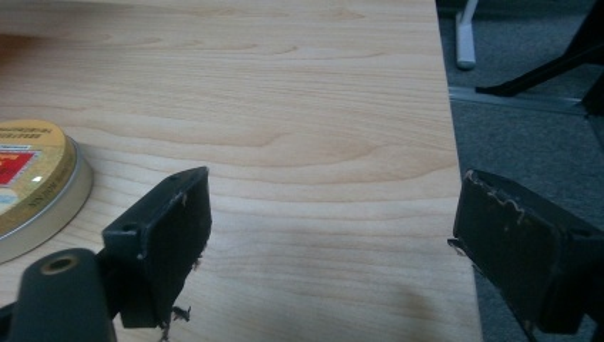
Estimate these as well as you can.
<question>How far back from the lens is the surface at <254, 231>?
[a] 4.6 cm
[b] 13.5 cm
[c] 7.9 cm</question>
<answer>[b]</answer>
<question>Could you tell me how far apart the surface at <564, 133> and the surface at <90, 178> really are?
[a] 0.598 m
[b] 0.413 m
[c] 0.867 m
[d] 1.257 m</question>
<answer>[d]</answer>
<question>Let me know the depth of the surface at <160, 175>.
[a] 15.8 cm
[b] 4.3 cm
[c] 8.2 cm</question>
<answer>[a]</answer>
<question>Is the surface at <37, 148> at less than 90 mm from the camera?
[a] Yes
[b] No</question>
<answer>[b]</answer>
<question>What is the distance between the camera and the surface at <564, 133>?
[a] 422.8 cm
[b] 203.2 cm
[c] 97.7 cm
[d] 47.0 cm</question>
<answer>[c]</answer>
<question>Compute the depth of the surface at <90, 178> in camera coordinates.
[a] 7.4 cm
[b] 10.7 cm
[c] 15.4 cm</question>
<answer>[c]</answer>
